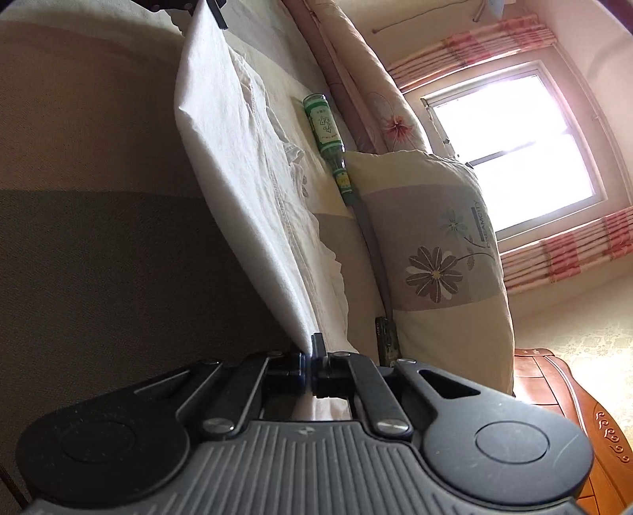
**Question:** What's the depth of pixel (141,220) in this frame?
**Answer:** 0.173 m

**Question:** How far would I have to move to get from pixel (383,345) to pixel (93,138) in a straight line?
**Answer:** 0.476 m

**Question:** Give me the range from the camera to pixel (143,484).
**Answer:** 0.035 m

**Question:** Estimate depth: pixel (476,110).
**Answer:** 2.071 m

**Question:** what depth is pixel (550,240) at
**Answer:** 1.750 m

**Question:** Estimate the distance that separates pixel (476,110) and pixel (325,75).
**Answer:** 2.103 m

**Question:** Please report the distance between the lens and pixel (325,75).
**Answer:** 0.830 m

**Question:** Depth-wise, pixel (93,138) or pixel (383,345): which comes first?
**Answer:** pixel (93,138)

